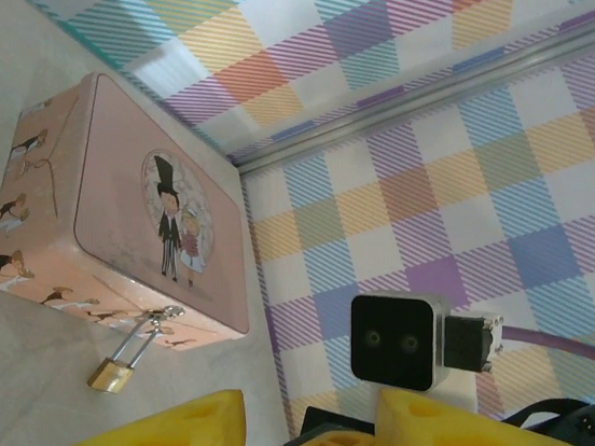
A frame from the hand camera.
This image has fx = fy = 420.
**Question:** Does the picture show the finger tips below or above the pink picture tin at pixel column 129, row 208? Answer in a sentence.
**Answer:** In the picture, the finger tips are below the pink picture tin at pixel column 129, row 208.

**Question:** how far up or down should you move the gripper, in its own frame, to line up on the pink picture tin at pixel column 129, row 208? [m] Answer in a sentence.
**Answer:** For the arm to point straight at the pink picture tin at pixel column 129, row 208, its up/down shift in the tool frame is 0.044 m down.

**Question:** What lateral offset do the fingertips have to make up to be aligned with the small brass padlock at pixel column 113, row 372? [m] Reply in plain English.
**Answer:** Roughly 0.163 m left for the small brass padlock at pixel column 113, row 372.

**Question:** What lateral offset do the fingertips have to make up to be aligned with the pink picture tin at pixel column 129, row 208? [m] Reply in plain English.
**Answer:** Roughly 0.141 m left for the pink picture tin at pixel column 129, row 208.

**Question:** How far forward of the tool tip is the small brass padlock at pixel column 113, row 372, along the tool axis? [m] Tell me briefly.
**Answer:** 0.207 m or so.

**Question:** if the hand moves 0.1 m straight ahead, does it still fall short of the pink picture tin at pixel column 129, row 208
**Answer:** yes

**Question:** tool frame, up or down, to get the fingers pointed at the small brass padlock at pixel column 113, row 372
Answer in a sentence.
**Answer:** For pointing at the small brass padlock at pixel column 113, row 372, the required vertical shift in the gripper's frame is down.

